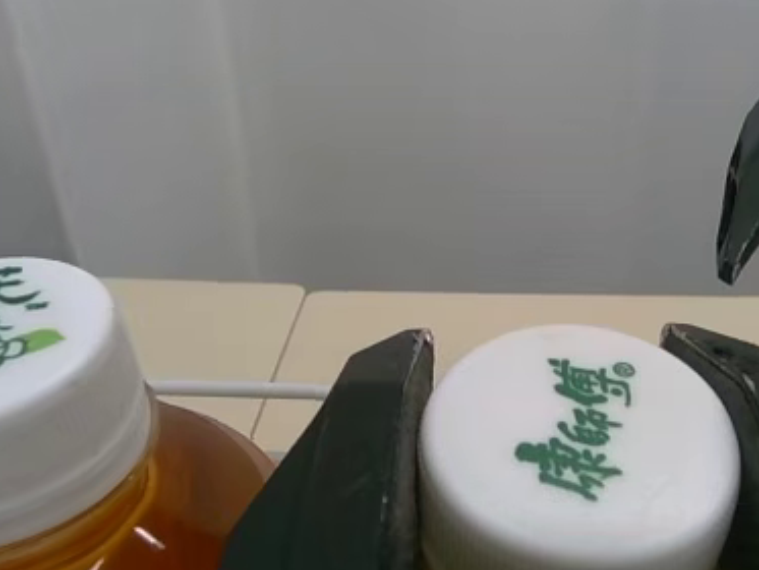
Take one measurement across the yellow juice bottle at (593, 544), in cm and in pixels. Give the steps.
Physical size ≈ 2.6 cm
Edges: (424, 544), (721, 544)
Size in pixels = 721 − 424 = 297 px
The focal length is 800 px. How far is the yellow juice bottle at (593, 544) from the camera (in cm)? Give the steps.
Distance from the camera = focal length × physical size ÷ size in pixels = 800 × 2.6 ÷ 297 = 7.0 cm
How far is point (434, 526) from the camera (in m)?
0.072
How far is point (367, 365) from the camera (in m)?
0.083
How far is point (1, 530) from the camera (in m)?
0.083
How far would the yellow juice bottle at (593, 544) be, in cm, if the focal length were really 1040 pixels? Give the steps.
Distance from the camera = focal length × physical size ÷ size in pixels = 1040 × 2.6 ÷ 297 = 9.1 cm
